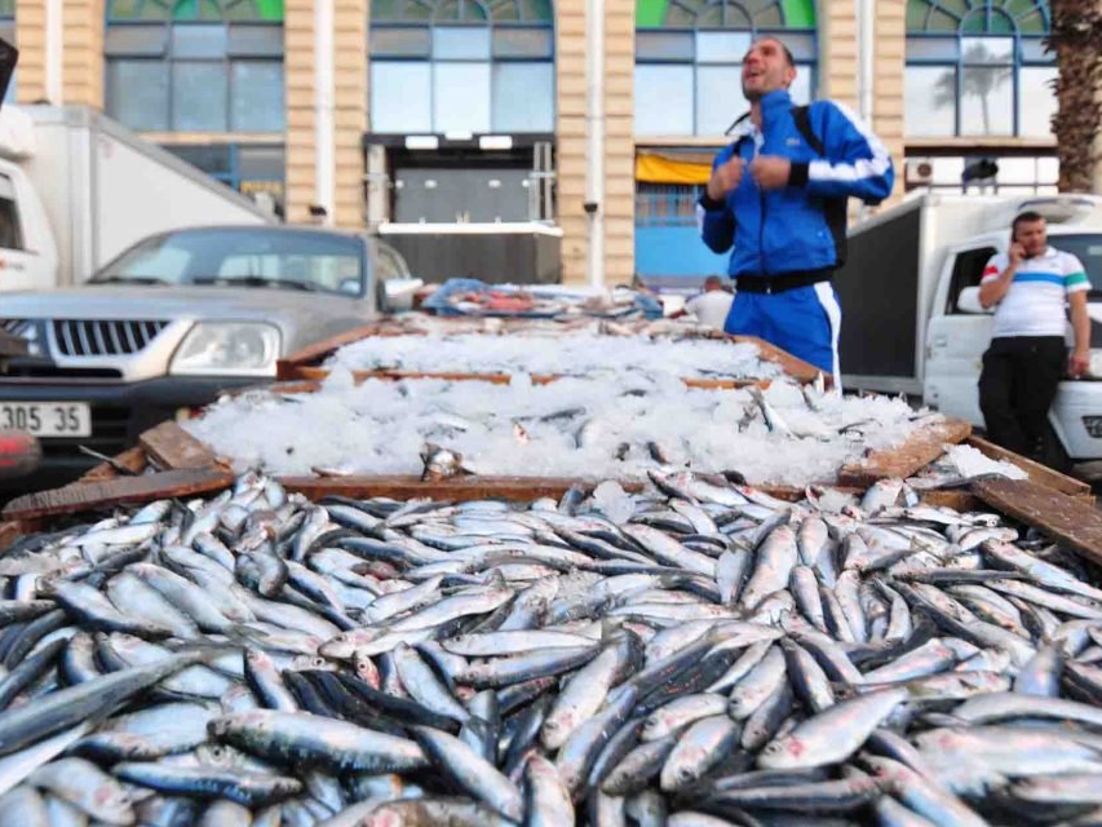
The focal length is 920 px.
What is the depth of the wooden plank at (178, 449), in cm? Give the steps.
Opposite edges: (162, 422), (228, 471)
Actual size ≈ 25.5 cm
Size in pixels = √((228 − 162)² + (471 − 422)²) = 82 px
Depth = focal length × actual size ÷ size in pixels = 920 × 25.5 ÷ 82 = 286.1 cm
